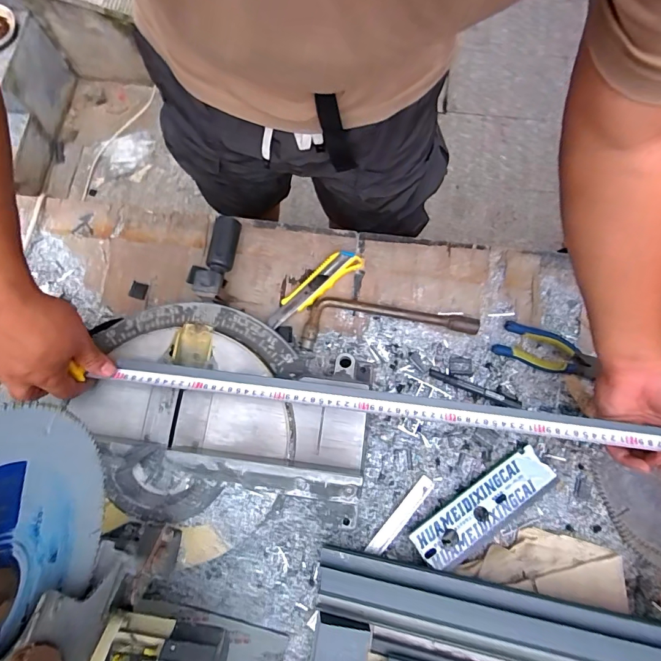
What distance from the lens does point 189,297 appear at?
62.9cm

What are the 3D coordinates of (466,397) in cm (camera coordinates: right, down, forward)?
(19.9, 9.8, 58.8)

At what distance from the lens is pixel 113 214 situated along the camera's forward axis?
2.147ft

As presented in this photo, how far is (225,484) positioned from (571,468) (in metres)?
0.48

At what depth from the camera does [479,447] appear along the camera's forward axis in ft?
1.91

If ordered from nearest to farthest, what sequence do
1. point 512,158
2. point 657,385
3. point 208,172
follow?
point 657,385, point 208,172, point 512,158

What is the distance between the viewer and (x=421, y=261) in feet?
2.05

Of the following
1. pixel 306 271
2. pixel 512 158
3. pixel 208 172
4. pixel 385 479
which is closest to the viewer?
pixel 385 479

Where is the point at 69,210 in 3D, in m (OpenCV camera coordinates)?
(-0.420, -0.193, 0.650)

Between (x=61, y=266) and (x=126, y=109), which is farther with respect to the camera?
(x=126, y=109)

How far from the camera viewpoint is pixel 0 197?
333 millimetres

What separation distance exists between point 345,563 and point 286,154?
56.8 centimetres

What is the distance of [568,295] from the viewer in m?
0.61

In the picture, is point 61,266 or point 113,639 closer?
point 113,639

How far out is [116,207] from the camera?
656 mm

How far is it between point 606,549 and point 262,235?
66.5cm

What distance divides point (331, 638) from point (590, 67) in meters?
0.62

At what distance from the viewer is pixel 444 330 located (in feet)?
2.00

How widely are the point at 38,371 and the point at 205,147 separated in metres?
0.42

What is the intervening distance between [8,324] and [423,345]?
492 mm

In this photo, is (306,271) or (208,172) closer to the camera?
(306,271)

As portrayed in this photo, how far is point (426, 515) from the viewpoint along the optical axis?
0.55 m

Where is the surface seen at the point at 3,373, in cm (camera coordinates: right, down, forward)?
(-34.1, 4.4, 42.1)
